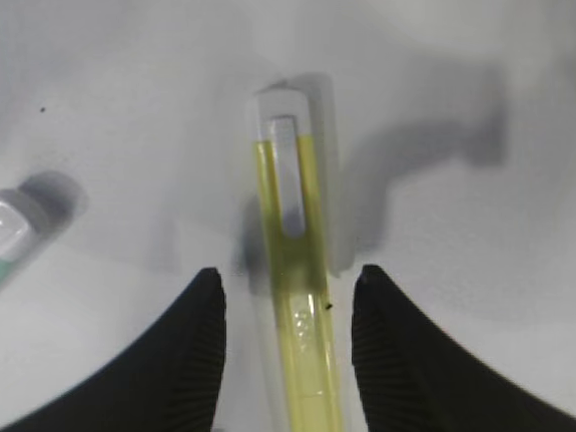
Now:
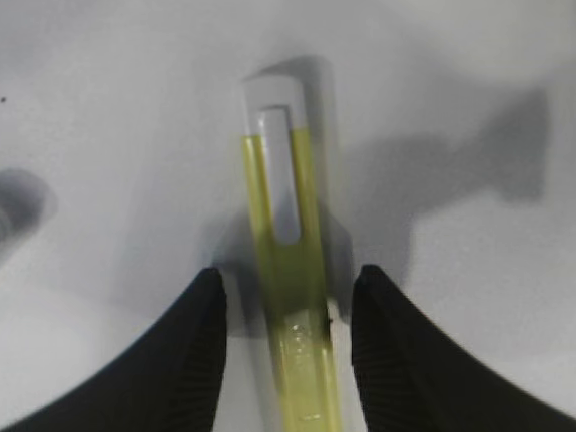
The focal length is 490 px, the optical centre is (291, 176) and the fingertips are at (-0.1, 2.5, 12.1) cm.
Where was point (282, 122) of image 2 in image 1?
[290, 129]
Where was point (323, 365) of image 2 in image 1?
[324, 345]
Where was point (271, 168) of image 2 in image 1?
[280, 169]
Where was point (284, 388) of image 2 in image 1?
[289, 367]
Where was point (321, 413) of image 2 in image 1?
[322, 389]
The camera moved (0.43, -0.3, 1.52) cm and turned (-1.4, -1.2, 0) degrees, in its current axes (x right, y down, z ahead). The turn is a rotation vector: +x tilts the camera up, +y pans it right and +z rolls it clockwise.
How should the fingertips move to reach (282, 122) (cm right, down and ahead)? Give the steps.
In image 1: (290, 129)
Lens distortion: small
Without the rotation = (290, 129) rotated by (1.4, 1.2, 0) degrees = (300, 117)
Parallax in x = 300 - 282 = 18 px
Pixels from centre = 300 - 291 = 9 px
Depth = (focal length * move right - pixels from centre * move ahead) / parallax = (490 * 0.43 - 9 * 1.52) / 18 = (210.7 - 13.68) / 18 = 197.02 / 18 = 10.9 cm
Right of the camera = (x - centre x) * depth / focal length = (282 - 291) * 10.9 / 490 = -0.2 cm
Down from the camera = (y - centre y) * depth / focal length = (122 - 176) * 10.9 / 490 = -1.2 cm
Offset = (right, down, depth) - fingertips = (-0.2, -1.2, 10.9) - (-0.1, 2.5, 12.1) = (-0.1, -3.7, -1.2) cm
Between the fingers? no
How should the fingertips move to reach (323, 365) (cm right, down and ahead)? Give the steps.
In image 1: (324, 345)
Lens distortion: small
Without the rotation = (324, 345) rotated by (1.4, 1.2, 0) degrees = (334, 332)
Parallax in y = 332 - 365 = -33 px
Pixels from centre = 332 - 176 = 156 px
Depth = (focal length * move down - pixels from centre * move ahead) / parallax = (490 * (-0.3) - 156 * 1.52) / (-33) = (-147 - 237.12) / (-33) = -384.12 / (-33) = 11.6 cm
Right of the camera = (x - centre x) * depth / focal length = (323 - 291) * 11.6 / 490 = 0.8 cm
Down from the camera = (y - centre y) * depth / focal length = (365 - 176) * 11.6 / 490 = 4.5 cm
Offset = (right, down, depth) - fingertips = (0.8, 4.5, 11.6) - (-0.1, 2.5, 12.1) = (0.9, 2.0, -0.5) cm
Between the fingers? maybe
